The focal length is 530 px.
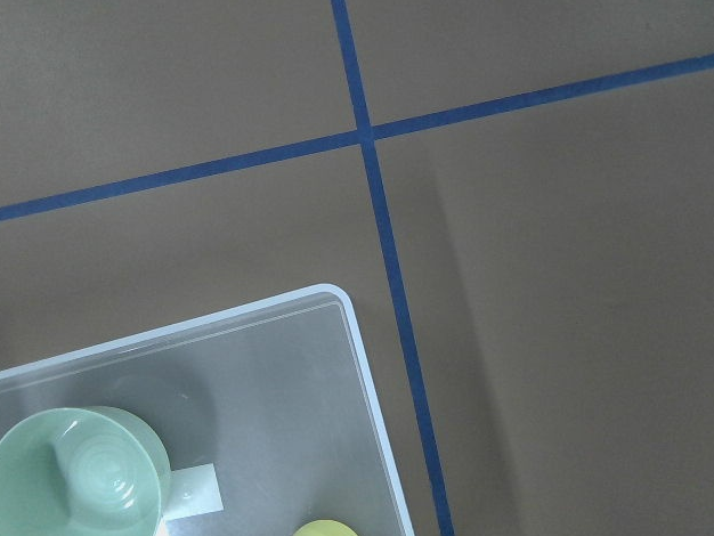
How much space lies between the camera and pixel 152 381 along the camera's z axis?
38.3 cm

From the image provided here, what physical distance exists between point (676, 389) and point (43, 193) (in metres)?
0.473

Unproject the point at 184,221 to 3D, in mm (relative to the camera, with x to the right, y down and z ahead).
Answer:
(-124, -33, 382)

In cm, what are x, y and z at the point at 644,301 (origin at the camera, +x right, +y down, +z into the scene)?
(20.0, 2.3, 36.7)

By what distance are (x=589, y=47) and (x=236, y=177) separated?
26.1 cm

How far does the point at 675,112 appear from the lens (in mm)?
363

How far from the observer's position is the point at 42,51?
38.6 centimetres

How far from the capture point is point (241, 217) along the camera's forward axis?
38.0cm

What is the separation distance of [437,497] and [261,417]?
137 millimetres

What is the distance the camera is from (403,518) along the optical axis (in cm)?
37.5

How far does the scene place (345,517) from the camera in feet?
1.237

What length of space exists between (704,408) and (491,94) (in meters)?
0.265

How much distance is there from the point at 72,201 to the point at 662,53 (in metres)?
0.428

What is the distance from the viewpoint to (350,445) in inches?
14.81

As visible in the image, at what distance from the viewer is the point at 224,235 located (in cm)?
38.1

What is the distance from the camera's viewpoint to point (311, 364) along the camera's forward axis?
377 mm

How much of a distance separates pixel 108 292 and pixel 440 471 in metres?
0.271

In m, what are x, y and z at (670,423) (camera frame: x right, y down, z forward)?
(0.218, 0.109, 0.367)
